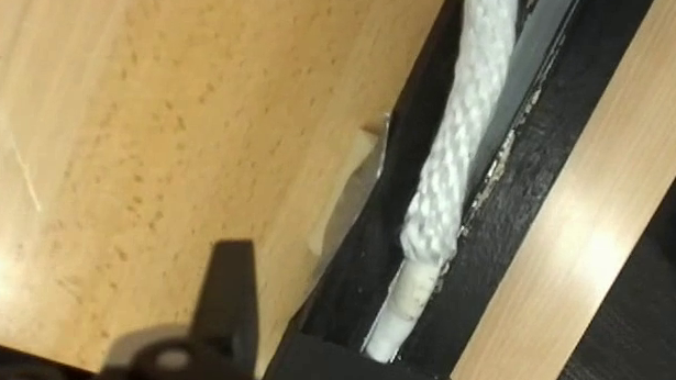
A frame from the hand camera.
### Range to the spot at (87, 212)?
It's 33.5 cm away.

### I need to know if the spot at (344, 48) is closer than 53 cm to the camera.
yes

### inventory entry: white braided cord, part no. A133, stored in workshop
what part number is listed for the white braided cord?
the part number listed is A133.

### Which one's nearer, the rail near (589, 66) or the spot at (660, 293)?
The rail near (589, 66) sits closer.

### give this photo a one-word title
rope

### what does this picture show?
a white braided rope with a smooth white end lies in a black channel between light wood surfaces, with a dark gripper part at the lower left.

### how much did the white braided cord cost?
can't tell from the photo

